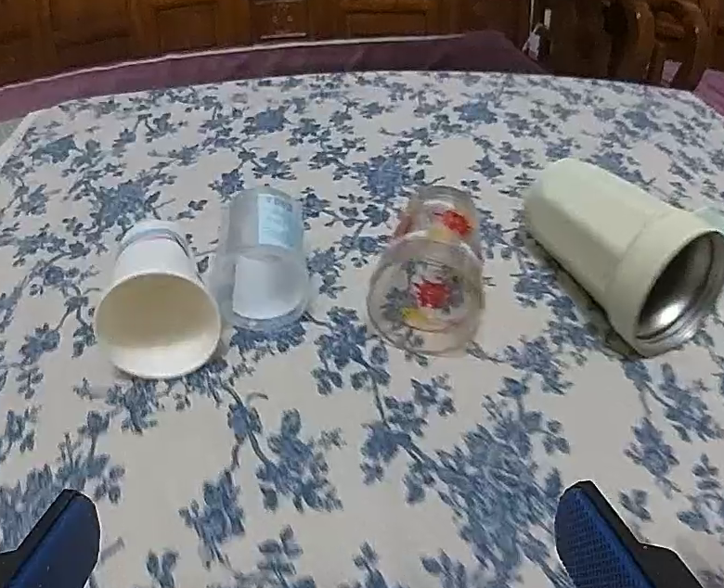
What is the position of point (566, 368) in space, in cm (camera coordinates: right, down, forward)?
(12.3, 4.3, 32.4)

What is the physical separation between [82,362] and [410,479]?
0.687 ft

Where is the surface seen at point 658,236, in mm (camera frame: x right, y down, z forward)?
(168, -34, 291)

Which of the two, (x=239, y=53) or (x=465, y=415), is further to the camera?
(x=239, y=53)

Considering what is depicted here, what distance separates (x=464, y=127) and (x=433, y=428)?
39.0 centimetres

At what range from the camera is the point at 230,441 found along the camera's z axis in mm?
281

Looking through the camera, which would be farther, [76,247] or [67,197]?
[67,197]

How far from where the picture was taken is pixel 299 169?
50.2cm

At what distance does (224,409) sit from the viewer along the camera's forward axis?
29.8 cm

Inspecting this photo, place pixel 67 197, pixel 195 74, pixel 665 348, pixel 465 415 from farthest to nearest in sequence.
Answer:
1. pixel 195 74
2. pixel 67 197
3. pixel 665 348
4. pixel 465 415

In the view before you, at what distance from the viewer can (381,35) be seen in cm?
125.3

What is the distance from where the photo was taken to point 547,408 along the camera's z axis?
0.302 metres

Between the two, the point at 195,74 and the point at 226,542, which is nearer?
the point at 226,542

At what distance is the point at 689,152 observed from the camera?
58.6cm

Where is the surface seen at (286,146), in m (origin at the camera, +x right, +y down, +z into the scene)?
(-0.072, -0.145, 0.541)

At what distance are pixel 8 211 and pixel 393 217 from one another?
0.356 metres

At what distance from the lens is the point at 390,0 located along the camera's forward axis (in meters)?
1.236

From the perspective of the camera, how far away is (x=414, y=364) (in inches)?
12.86

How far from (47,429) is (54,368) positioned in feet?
0.161

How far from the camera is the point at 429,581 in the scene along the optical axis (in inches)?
8.83

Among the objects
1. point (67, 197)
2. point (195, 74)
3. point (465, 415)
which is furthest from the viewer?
point (195, 74)

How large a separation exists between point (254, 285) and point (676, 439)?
268mm

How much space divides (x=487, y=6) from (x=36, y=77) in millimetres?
1131
